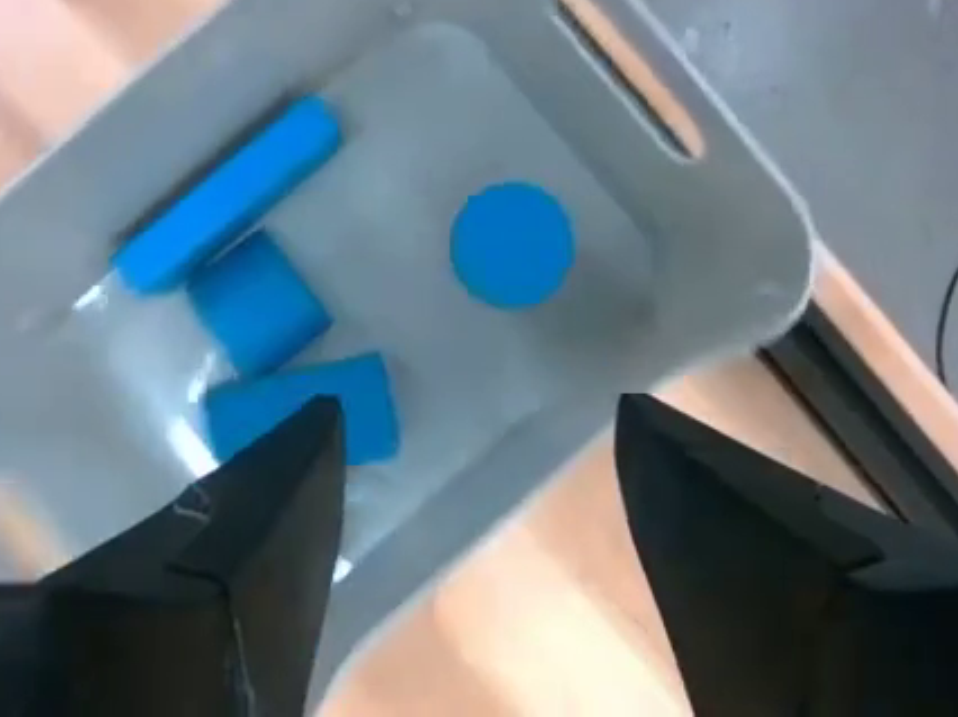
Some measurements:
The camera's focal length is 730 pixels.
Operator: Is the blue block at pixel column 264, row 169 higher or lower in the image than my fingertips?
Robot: The blue block at pixel column 264, row 169 is higher in the image.
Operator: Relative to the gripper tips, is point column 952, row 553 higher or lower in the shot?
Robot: In the shot, point column 952, row 553 appears lower than the gripper tips.
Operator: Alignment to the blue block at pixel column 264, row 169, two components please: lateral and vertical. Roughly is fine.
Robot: It needs 2 in to the left and 1 in up.
